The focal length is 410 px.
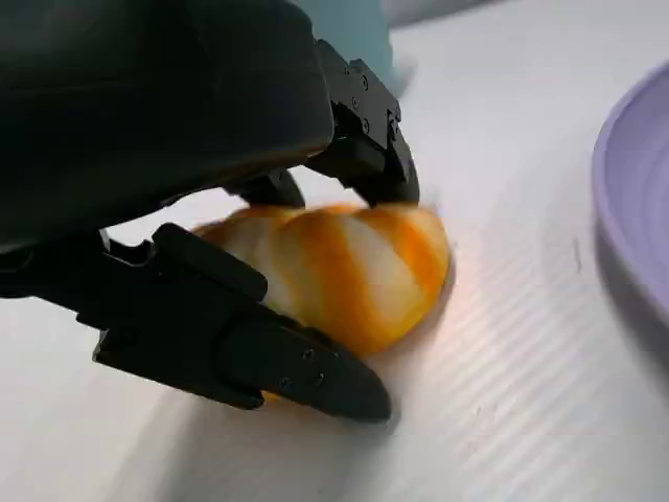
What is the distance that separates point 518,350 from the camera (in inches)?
4.79

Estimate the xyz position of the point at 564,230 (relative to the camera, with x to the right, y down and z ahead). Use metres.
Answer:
(0.080, -0.008, 0.145)

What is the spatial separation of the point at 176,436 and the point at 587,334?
143 millimetres

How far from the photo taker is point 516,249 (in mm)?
148

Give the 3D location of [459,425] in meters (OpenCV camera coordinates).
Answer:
(0.033, 0.048, 0.114)

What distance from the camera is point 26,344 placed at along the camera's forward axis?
0.797ft

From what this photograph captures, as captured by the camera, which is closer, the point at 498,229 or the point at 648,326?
the point at 648,326

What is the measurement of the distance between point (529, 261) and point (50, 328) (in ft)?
0.86

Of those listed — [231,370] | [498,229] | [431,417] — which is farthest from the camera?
[498,229]

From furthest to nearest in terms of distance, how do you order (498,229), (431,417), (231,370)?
1. (498,229)
2. (431,417)
3. (231,370)

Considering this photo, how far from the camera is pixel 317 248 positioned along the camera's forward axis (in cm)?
12.0

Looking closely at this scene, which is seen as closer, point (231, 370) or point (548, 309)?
point (231, 370)

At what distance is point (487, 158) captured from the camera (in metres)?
0.19

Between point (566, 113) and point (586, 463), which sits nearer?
point (586, 463)

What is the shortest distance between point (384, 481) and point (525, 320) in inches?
2.51

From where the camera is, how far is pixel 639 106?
0.14m

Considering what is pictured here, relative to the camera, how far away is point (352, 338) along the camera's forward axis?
0.404ft

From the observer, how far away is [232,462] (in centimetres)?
13.4

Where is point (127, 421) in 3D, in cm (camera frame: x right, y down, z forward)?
(-8.7, 6.9, 16.6)

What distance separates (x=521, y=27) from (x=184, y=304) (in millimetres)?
293

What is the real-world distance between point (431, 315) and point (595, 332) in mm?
49

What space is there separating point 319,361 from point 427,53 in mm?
279

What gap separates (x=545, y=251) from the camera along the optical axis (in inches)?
5.61
